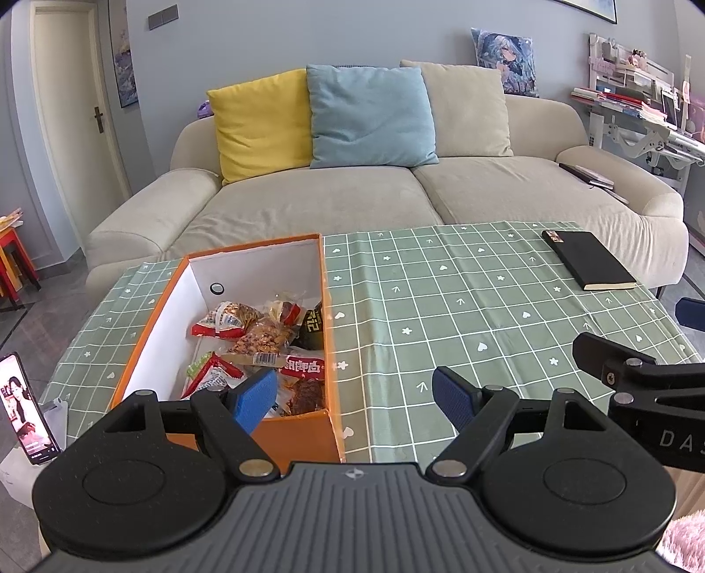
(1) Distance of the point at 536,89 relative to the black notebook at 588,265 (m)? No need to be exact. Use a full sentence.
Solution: Going straight from the black notebook at 588,265 to the point at 536,89 covers 1.22 m.
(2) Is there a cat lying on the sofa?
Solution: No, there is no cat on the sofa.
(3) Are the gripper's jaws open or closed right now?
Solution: They are open.
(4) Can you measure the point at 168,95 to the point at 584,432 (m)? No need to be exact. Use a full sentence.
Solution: Taking depth into account, the point at 168,95 and the point at 584,432 are 1.77 m apart.
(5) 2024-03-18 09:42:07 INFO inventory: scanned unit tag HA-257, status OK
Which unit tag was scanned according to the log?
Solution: The scanned unit tag was HA-257.
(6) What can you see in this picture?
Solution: There is a sofa with cushions, a table with a checked cloth, an orange-edged box of packaged snacks, a black notebook, a phone, a door, a cluttered desk and parts of a black gripper.
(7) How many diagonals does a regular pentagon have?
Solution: A regular pentagon has five diagonals.
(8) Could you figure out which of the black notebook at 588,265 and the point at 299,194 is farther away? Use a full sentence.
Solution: Seen from the camera, of the black notebook at 588,265 and the point at 299,194 the further one is the point at 299,194.
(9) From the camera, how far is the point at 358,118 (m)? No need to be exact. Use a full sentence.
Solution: In camera coordinates, the point at 358,118 has a depth of 1.00 m.
